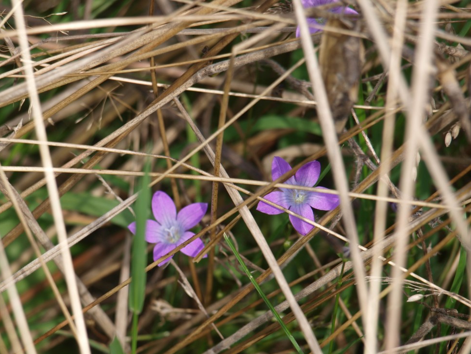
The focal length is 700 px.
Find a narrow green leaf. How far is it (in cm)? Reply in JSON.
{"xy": [277, 316], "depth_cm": 23.2}
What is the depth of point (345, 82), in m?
0.207
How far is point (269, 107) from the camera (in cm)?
34.5
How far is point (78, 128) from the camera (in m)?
0.358
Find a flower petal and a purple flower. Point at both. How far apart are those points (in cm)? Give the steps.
Flower petal: at (163, 208), depth ≈ 28.6 cm
Purple flower: at (297, 195), depth ≈ 26.6 cm
Offset across the image ≈ 5.2 cm
Depth offset = 28.6 - 26.6 = 2.0 cm
Straight-line distance = √(offset across the image² + depth offset²) = √(5.2² + 2.0²) = 5.6 cm
